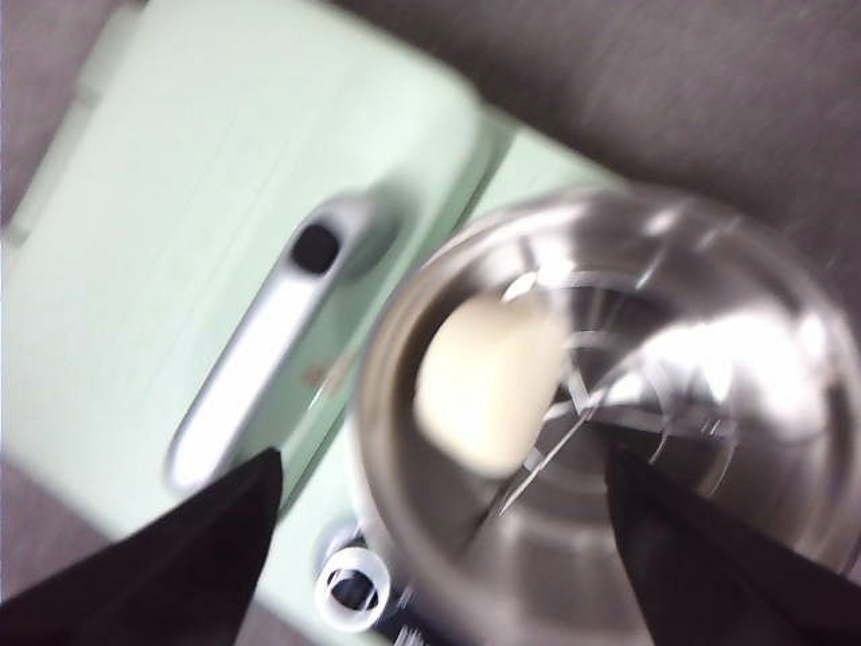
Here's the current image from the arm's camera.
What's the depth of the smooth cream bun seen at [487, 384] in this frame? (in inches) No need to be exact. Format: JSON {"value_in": 8}
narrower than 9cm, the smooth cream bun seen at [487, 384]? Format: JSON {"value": true}
